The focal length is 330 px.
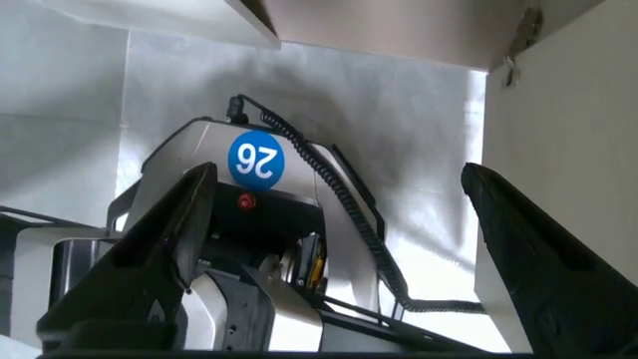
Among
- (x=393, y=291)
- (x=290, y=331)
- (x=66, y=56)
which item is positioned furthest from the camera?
(x=66, y=56)

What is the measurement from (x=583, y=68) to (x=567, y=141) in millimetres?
70

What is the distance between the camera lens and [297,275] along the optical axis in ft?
1.573

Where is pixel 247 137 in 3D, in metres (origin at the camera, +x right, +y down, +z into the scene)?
(-0.110, -0.067, 0.528)

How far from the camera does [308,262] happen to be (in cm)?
49.6

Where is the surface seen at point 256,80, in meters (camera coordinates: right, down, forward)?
(-0.138, -0.230, 0.763)

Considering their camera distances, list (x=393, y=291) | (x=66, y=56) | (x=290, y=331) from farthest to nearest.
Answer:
1. (x=66, y=56)
2. (x=393, y=291)
3. (x=290, y=331)

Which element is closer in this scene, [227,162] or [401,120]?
[227,162]

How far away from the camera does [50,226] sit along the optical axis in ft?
1.254

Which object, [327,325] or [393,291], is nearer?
[327,325]

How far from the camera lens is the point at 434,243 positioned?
73.9 centimetres

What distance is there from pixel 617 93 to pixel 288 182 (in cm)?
39.9

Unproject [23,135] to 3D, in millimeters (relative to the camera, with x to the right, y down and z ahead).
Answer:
(-563, -83, 623)

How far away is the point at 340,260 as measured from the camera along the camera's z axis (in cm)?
52.3

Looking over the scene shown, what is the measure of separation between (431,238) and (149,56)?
2.663 ft

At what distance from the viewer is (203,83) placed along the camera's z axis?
788 millimetres

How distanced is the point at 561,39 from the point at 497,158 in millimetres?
201

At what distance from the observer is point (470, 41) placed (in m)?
0.562

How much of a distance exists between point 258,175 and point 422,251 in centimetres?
43.8

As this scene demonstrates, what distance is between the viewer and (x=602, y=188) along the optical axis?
271mm

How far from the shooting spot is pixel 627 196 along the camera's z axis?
24.5cm

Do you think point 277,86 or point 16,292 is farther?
point 277,86

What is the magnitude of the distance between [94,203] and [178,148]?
434mm
